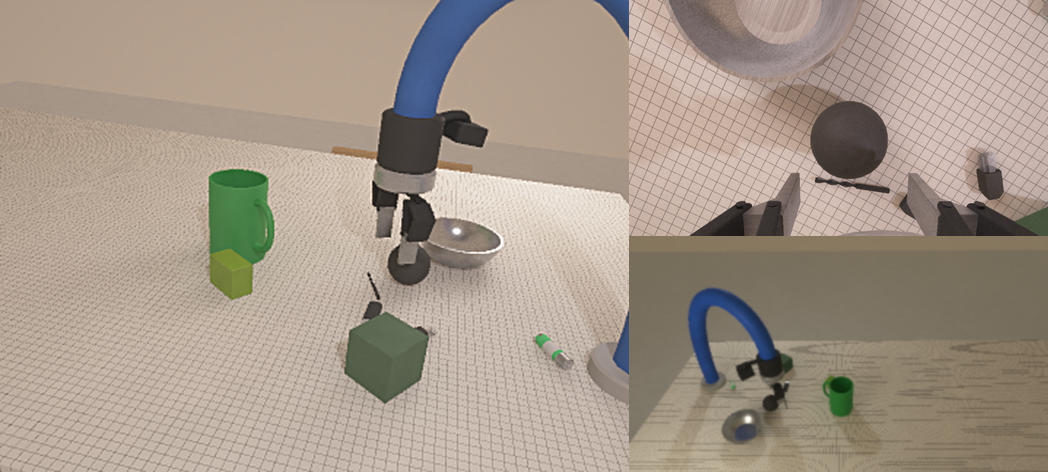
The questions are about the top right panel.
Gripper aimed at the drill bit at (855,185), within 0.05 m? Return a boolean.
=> true
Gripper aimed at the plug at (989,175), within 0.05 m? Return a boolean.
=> false
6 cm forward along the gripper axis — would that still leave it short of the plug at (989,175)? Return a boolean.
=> false
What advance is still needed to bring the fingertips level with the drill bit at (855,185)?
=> 0.049 m in the pointing direction.
